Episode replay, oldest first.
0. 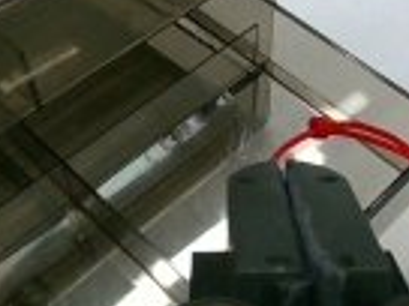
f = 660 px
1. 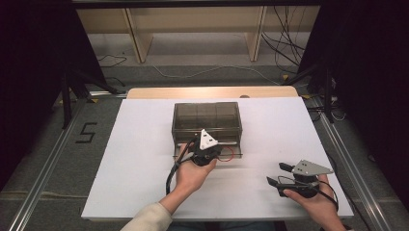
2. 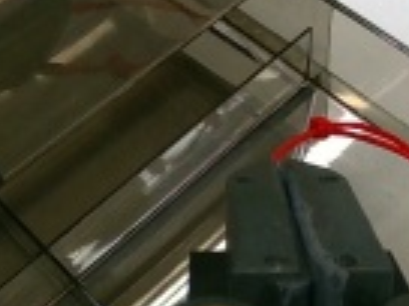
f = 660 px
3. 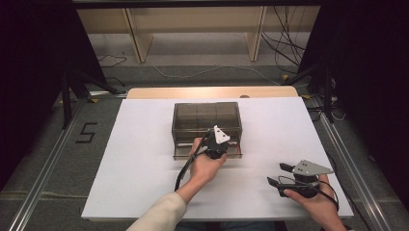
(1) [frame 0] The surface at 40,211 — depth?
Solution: 17.0 centimeters
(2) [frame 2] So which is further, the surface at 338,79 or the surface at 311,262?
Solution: The surface at 338,79
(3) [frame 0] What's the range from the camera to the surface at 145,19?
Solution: 16.1 centimeters
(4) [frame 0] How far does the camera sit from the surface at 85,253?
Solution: 20.2 centimeters
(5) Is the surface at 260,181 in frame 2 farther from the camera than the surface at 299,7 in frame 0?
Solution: No
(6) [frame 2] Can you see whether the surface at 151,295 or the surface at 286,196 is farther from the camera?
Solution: The surface at 151,295
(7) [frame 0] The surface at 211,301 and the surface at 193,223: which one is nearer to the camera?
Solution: The surface at 211,301
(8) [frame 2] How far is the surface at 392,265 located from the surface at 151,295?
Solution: 9.7 centimeters
